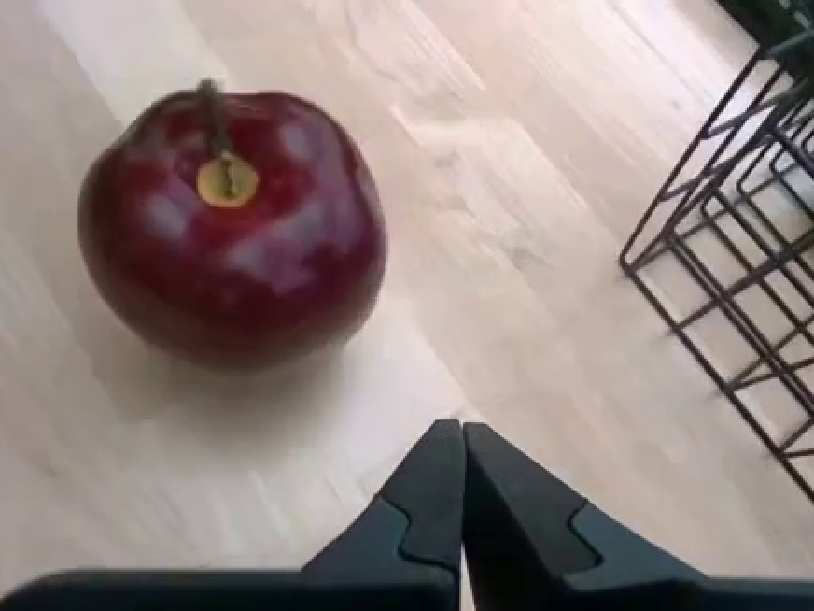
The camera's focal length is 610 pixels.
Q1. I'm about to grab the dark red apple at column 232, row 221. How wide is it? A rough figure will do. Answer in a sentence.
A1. I'd put it at 70 millimeters.

